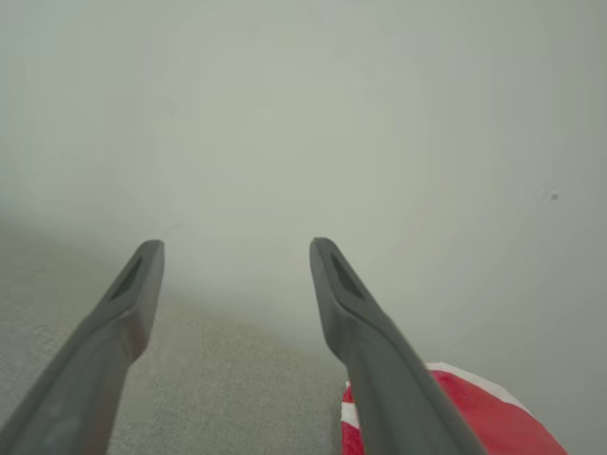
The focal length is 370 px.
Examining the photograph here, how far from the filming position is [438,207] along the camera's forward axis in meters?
0.45

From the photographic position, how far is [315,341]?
525 mm

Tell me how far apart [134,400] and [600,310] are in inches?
20.76

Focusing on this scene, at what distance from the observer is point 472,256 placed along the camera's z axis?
0.47m

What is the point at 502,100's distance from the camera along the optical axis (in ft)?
1.34

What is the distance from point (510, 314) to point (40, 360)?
1.671 feet

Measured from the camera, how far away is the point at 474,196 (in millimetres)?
444

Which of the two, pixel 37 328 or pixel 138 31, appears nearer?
pixel 37 328

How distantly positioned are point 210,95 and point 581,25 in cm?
37.5

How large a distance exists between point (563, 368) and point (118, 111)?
0.66 metres

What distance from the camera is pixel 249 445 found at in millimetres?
240

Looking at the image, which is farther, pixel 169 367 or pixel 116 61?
pixel 116 61

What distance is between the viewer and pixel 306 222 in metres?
0.47

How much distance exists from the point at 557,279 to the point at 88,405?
1.742 ft

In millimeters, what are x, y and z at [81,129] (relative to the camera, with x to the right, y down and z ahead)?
(-289, -129, 448)

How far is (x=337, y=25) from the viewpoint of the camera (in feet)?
1.30

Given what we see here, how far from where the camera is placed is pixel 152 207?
478mm

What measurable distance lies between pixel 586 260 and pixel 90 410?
537 millimetres

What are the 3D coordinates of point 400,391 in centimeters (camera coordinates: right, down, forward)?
(1.7, 2.9, 6.8)

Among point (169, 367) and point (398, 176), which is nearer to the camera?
point (169, 367)

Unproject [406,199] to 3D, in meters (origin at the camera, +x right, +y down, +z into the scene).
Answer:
(0.118, -0.033, 0.451)
